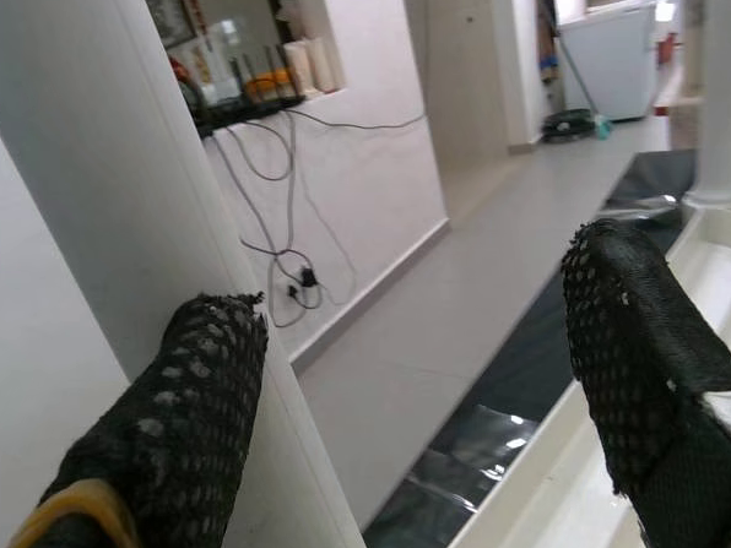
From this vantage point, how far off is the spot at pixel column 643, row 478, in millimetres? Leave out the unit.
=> 66
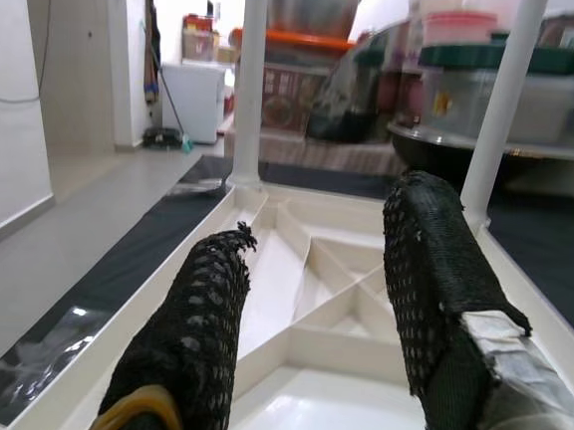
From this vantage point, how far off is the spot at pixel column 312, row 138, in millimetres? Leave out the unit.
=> 1144
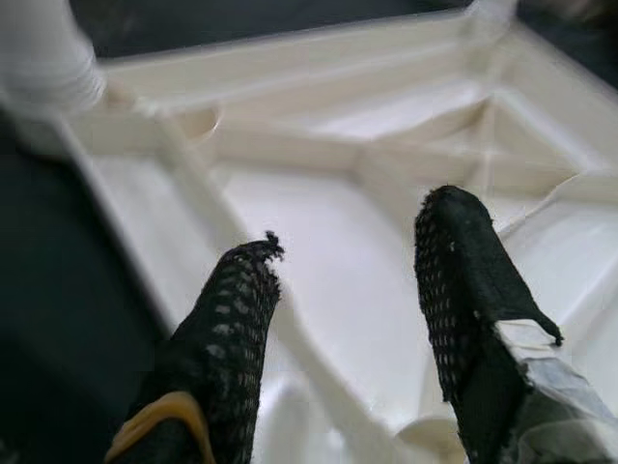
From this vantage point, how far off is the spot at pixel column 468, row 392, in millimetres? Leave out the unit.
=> 61
